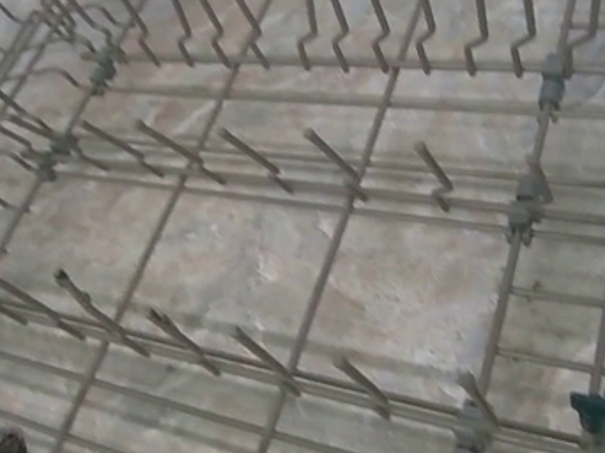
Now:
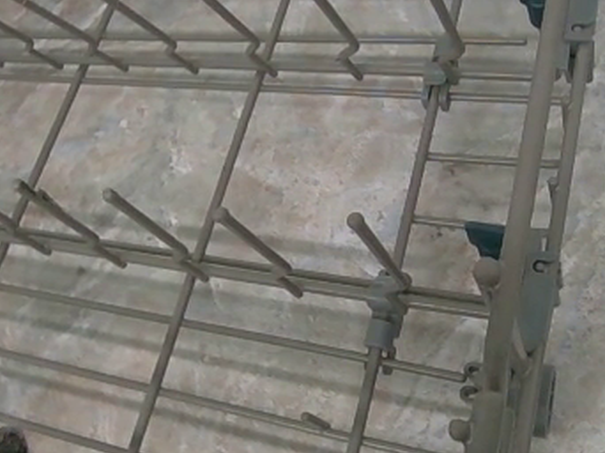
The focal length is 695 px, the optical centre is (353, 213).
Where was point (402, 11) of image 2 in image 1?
[481, 138]
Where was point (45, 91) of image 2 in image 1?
[140, 190]
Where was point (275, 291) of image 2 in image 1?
[361, 408]
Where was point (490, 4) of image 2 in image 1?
[564, 136]
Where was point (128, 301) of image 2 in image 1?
[214, 402]
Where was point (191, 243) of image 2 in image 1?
[283, 355]
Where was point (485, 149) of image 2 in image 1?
[561, 279]
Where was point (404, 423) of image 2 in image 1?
out of view
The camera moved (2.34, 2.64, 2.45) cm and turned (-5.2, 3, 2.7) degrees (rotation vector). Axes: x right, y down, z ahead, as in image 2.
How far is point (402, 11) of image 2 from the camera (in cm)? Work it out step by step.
In image 1: (481, 138)
Lens distortion: small
Corrected for the turn = (481, 138) rotated by (5.2, -3, -2.7) degrees = (440, 69)
Shift in y = 69 − 11 = 58 px
Pixels from centre = 69 − 213 = -144 px
Depth = (focal length × move down − pixels from centre × move ahead) / shift = (695 × 2.64 − (-144) × 2.45) / 58 = (1834.8 − (-352.8)) / 58 = 2187.6 / 58 = 37.7 cm
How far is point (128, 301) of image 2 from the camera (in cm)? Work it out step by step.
In image 1: (214, 402)
Lens distortion: small
Corrected for the turn = (214, 402) rotated by (5.2, -3, -2.7) degrees = (187, 345)
Shift in x = 187 − 128 = 59 px
Pixels from centre = 187 − 353 = -166 px
Depth = (focal length × move right − pixels from centre × move ahead) / shift = (695 × 2.34 − (-166) × 2.45) / 59 = (1626.3 − (-406.7)) / 59 = 2033 / 59 = 34.5 cm
